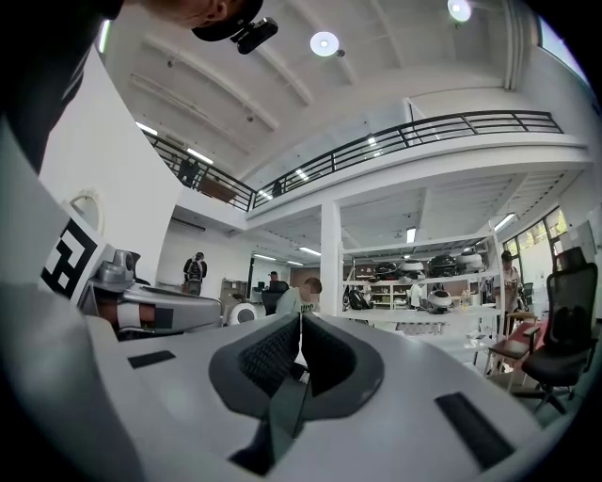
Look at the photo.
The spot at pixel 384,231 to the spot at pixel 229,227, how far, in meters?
Taking depth into account, the spot at pixel 384,231 and the spot at pixel 229,227 are 4.04m apart.

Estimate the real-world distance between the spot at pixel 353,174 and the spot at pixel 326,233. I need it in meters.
The distance separating the spot at pixel 353,174 and the spot at pixel 326,233 is roughly 0.93m.

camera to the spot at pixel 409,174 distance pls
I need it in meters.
The distance between the camera and the spot at pixel 409,174 comes out to 1.43m.

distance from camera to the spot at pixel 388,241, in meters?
The distance from the camera to the spot at pixel 388,241 is 3.95m.

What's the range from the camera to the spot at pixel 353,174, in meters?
The spot at pixel 353,174 is at a depth of 1.84m.

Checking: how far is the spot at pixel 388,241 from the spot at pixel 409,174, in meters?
The spot at pixel 388,241 and the spot at pixel 409,174 are 2.97m apart.

